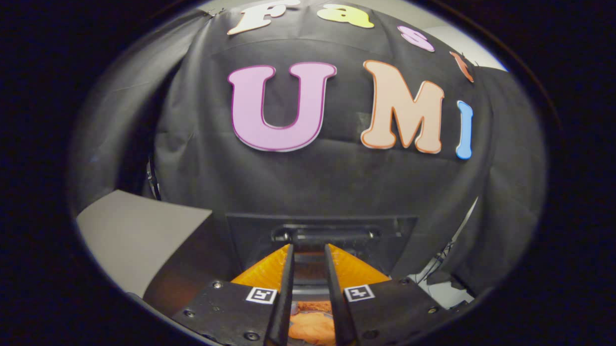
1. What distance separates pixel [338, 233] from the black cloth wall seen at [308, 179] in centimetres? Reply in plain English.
The straight-line distance between pixel [338, 233] and the black cloth wall seen at [308, 179] is 24.8 cm.
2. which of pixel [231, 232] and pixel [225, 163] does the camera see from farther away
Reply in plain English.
Between pixel [231, 232] and pixel [225, 163], the one lying at greater depth is pixel [225, 163].
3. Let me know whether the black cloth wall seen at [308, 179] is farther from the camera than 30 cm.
Yes.
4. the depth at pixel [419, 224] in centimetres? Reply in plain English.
The depth of pixel [419, 224] is 52.6 cm.
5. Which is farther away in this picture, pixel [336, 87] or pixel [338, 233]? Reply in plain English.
Of the two, pixel [336, 87] and pixel [338, 233], the farther is pixel [336, 87].
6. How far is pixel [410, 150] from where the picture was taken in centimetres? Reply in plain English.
The z-distance from the camera to pixel [410, 150] is 42.6 cm.
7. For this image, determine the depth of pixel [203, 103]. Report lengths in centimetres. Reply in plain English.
The camera is separated from pixel [203, 103] by 41.2 cm.
